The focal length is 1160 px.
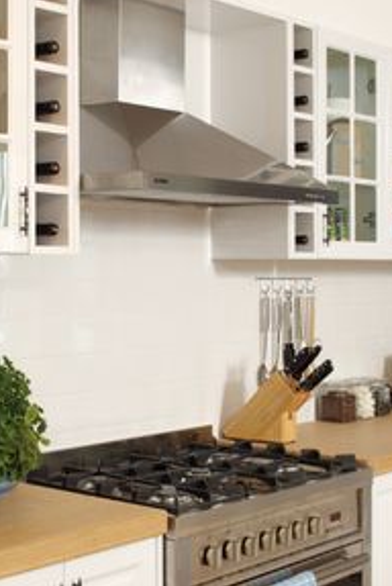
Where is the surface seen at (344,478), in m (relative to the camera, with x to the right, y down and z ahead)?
(0.40, 0.51, 3.21)

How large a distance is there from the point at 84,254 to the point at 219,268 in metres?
0.66

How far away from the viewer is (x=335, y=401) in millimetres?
4270

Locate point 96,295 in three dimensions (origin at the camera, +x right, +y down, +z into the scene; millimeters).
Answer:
(-287, 6, 3346)

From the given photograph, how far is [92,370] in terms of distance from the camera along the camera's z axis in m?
3.34

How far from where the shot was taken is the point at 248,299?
13.0ft

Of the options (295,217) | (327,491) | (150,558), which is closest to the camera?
(150,558)

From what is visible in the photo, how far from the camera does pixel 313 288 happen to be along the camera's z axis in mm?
4225

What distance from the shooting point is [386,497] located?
3.50 metres

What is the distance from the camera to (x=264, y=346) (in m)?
4.01

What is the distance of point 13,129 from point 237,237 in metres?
1.25

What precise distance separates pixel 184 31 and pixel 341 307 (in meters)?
1.39

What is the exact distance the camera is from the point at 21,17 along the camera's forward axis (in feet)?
8.84

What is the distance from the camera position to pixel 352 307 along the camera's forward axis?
457 cm

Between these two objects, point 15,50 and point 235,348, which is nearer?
point 15,50

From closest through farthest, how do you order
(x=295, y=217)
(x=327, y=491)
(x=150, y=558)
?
1. (x=150, y=558)
2. (x=327, y=491)
3. (x=295, y=217)

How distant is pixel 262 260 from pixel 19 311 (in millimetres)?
989

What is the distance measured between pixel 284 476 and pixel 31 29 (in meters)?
1.31

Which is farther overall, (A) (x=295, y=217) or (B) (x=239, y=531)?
(A) (x=295, y=217)

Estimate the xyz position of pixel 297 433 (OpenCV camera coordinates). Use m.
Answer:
(0.34, 0.48, 3.93)

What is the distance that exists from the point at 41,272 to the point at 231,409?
1010 mm

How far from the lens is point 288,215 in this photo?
12.0ft

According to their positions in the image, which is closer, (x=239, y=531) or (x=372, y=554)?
(x=239, y=531)
